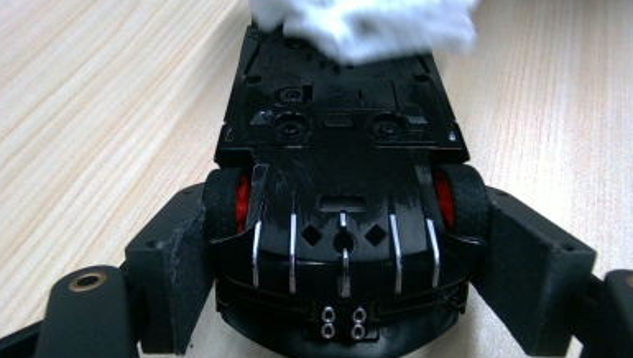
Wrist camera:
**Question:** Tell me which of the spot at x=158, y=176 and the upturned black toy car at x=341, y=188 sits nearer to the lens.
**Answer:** The upturned black toy car at x=341, y=188, by the look of it.

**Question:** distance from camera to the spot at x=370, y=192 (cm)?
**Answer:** 7.6 centimetres.

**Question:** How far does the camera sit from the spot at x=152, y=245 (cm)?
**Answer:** Close to 6.4 centimetres.

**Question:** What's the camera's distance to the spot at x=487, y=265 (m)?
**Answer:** 0.081 metres or so.

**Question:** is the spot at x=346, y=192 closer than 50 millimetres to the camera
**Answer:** no

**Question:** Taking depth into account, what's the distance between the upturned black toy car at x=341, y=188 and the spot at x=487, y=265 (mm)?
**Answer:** About 38 millimetres apart.

